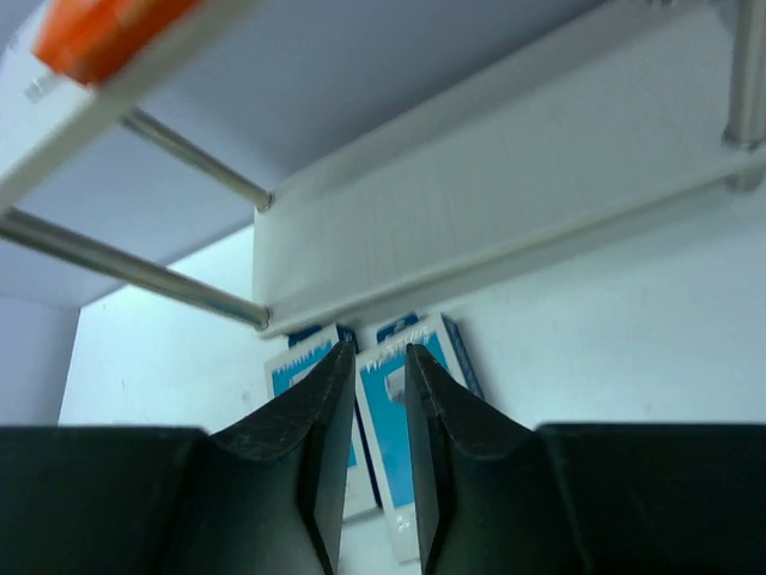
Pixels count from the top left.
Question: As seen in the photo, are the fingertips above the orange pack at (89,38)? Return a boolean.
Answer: False.

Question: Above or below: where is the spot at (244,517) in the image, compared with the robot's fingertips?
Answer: Below.

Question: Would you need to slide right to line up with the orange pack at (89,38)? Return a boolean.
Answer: false

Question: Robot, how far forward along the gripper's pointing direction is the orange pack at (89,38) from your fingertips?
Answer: 12.4 cm forward.

